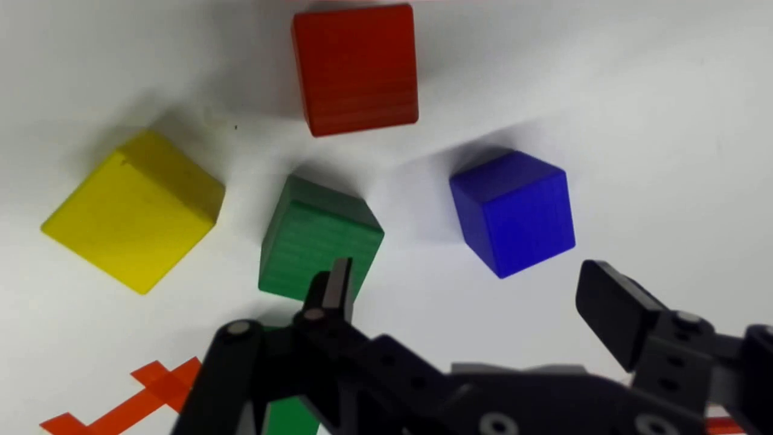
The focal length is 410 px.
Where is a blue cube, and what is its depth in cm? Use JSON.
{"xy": [527, 221], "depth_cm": 22.4}
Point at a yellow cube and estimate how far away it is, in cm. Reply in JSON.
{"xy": [129, 221], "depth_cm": 17.6}
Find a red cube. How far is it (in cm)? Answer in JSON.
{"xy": [362, 69], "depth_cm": 17.6}
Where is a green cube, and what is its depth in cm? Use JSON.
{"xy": [319, 248], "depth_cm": 20.1}
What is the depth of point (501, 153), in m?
0.261
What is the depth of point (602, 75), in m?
0.257
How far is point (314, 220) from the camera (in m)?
0.195
